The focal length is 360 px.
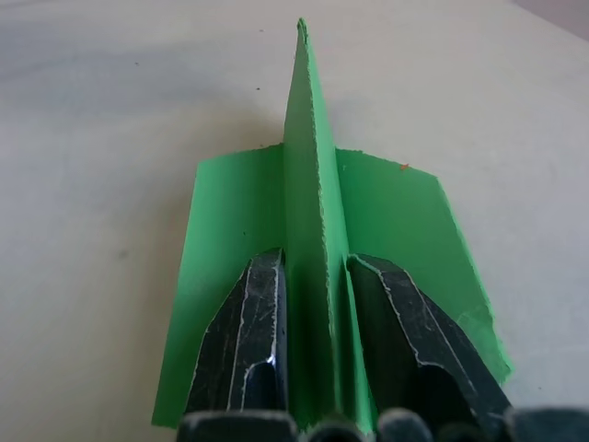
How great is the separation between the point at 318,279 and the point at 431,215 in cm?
5.5

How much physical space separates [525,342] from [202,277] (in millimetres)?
90

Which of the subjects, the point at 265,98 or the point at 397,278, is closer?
the point at 397,278

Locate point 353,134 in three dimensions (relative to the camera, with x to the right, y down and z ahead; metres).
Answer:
(0.024, -0.034, 0.148)

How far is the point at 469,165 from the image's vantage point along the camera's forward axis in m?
0.138

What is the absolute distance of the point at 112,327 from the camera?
9.7 cm

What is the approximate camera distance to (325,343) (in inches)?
2.93

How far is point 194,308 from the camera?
0.096m

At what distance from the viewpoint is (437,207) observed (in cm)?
11.9

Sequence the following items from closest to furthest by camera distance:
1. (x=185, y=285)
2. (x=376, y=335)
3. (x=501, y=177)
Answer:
(x=376, y=335), (x=185, y=285), (x=501, y=177)

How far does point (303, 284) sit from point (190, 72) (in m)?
0.130

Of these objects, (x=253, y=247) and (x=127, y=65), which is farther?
(x=127, y=65)

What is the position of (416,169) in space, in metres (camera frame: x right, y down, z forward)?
(0.043, -0.017, 0.126)

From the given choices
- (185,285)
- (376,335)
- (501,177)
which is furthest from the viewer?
(501,177)

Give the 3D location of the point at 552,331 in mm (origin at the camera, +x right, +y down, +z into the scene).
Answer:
(72, 31, 99)

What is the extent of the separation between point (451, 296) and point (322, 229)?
1.91 inches

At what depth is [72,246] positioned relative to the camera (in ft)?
0.373

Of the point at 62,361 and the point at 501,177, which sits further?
the point at 501,177

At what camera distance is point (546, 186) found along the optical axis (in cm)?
13.0

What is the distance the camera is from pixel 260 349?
0.061m

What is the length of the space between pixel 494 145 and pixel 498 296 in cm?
6.7

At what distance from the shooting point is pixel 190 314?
0.311ft
